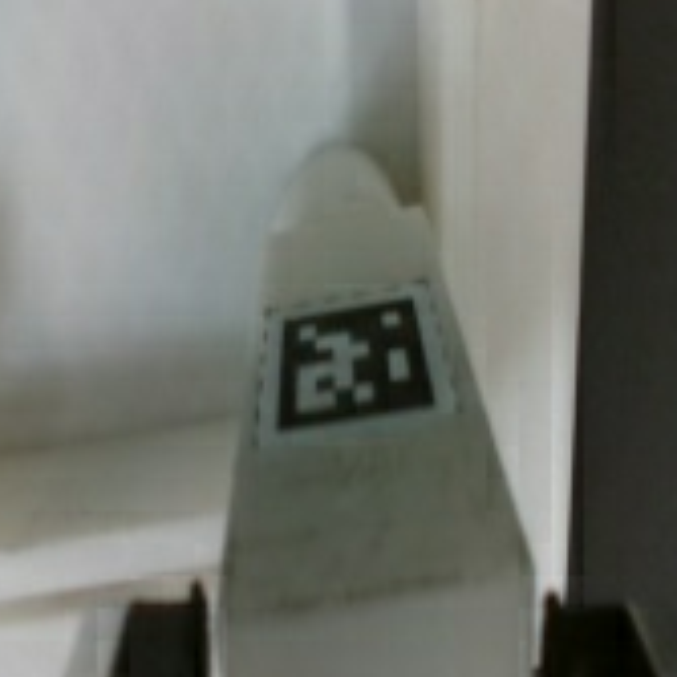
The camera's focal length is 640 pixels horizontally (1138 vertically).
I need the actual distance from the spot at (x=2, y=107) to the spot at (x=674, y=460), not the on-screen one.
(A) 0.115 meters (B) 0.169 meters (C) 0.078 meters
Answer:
(B)
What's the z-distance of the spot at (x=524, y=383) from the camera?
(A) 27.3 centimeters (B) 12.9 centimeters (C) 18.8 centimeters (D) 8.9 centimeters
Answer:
(B)
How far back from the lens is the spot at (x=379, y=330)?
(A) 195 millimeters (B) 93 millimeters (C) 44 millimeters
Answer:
(B)
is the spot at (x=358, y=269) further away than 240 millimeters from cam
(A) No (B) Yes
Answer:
(A)
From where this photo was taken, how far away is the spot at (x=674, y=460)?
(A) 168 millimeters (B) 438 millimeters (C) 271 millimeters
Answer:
(A)
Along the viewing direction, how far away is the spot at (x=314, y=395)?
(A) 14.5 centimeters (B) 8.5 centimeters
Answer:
(B)
